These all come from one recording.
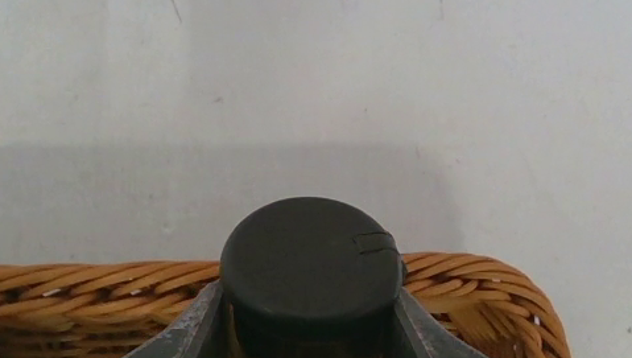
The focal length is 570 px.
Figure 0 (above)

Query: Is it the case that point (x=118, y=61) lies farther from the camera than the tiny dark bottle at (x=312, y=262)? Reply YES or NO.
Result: YES
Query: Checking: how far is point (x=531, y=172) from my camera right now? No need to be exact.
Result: approx. 277 mm
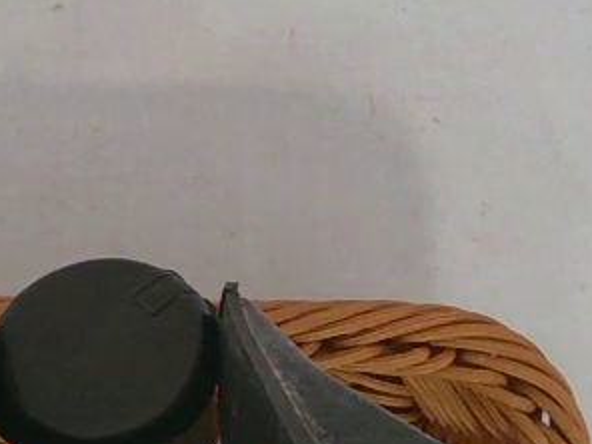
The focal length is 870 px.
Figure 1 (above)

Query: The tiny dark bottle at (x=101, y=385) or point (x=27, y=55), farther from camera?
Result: point (x=27, y=55)
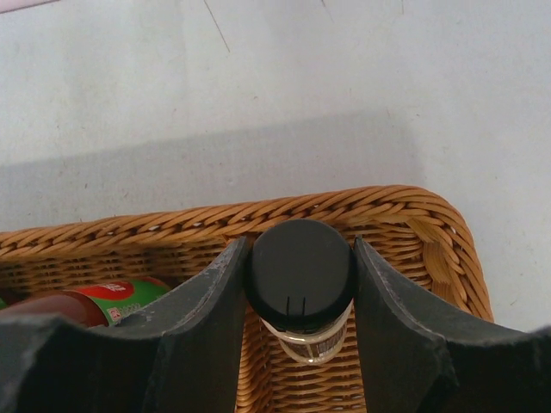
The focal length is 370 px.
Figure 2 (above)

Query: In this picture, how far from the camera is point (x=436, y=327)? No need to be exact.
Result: approx. 66 mm
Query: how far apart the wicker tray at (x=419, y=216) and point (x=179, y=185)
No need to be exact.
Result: approx. 175 mm
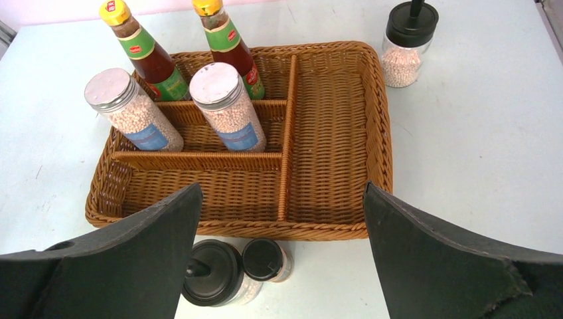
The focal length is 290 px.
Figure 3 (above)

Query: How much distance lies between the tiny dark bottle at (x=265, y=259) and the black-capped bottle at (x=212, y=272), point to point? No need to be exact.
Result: approx. 52 mm
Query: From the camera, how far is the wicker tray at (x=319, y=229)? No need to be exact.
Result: approx. 321 mm
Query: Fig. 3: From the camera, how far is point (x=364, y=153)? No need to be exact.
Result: approx. 408 mm
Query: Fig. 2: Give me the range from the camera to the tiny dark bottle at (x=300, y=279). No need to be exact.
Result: approx. 115 mm
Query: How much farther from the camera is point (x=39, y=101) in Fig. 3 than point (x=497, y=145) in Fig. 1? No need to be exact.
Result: 305 mm
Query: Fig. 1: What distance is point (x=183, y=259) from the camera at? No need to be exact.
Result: approx. 244 mm
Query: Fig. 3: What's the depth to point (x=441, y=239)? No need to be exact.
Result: approx. 80 mm
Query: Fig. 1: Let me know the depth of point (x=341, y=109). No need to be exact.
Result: approx. 260 mm
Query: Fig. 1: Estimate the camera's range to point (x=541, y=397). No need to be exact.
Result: approx. 202 mm
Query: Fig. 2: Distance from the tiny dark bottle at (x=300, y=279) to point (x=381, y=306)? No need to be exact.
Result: approx. 29 mm
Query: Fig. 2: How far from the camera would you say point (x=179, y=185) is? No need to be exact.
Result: approx. 280 mm
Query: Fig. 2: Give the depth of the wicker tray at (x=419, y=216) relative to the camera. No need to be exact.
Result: approx. 181 mm
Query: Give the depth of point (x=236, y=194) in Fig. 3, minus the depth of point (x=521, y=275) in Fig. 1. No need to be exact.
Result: 144 mm
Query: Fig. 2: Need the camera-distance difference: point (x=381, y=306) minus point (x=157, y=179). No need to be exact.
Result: approx. -192 mm
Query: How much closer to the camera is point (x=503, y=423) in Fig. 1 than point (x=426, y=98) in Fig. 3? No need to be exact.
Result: 235 mm
